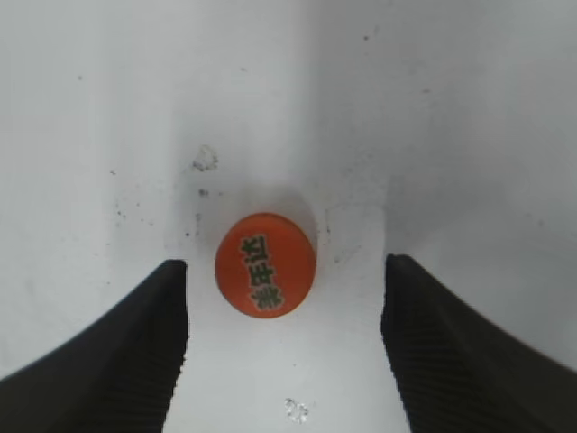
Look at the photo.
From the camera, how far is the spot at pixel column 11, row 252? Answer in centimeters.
approximately 14.5 cm
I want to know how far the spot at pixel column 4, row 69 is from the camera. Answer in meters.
approximately 0.135 m
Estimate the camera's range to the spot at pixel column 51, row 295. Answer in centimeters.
approximately 14.6 cm
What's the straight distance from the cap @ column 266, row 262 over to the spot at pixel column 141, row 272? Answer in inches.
approximately 1.8 in
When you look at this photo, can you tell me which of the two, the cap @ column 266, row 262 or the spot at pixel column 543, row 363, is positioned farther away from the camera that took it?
the cap @ column 266, row 262
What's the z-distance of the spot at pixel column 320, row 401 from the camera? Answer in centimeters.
approximately 14.2 cm
